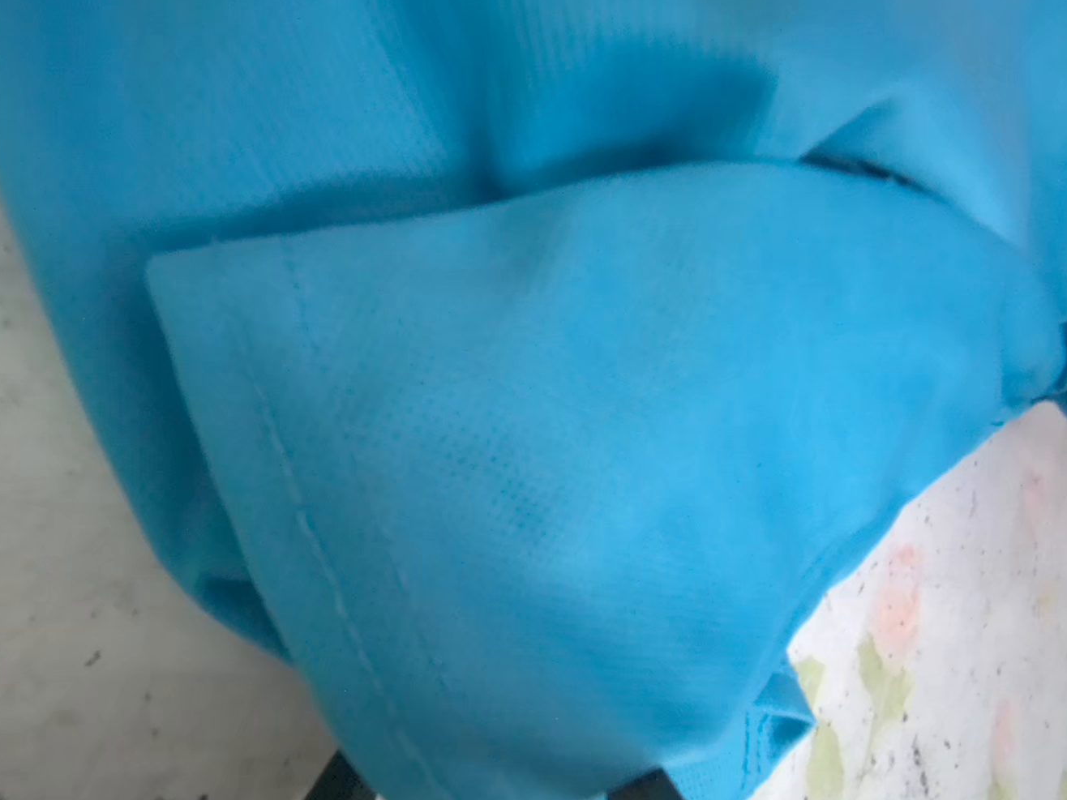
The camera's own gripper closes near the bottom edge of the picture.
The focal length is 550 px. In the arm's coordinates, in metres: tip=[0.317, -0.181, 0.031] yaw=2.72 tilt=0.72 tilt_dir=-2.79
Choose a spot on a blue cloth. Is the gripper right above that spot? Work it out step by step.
Blue cloth: pixel (542, 299)
Going straight down, the gripper lands at: (435, 721)
Offset right in the picture ≈ -0.005 m, ignoring height (the point only appears right of the landing spot because of the viewpoint)
Offset up in the picture ≈ 0.070 m
Picture right, in the arm's axes = (cos(yaw), sin(yaw)) = (cos(2.72), sin(2.72)) = (-0.912, 0.409)
Picture up, in the arm's axes = (-sin(yaw), cos(yaw)) = (-0.409, -0.912)
Move = offset right × picture right + offset up × picture up = -0.005 × (-0.912, 0.409) + 0.070 × (-0.409, -0.912) = (-0.024, -0.066) m
Goal = tip + move = (0.317, -0.181) + (-0.024, -0.066) = (0.293, -0.247) m
Length of the move = √((-0.024)² + (-0.066)²) = 0.070 m
Lined up (within 0.02 m)? 0.070 ≥ 0.02, so no
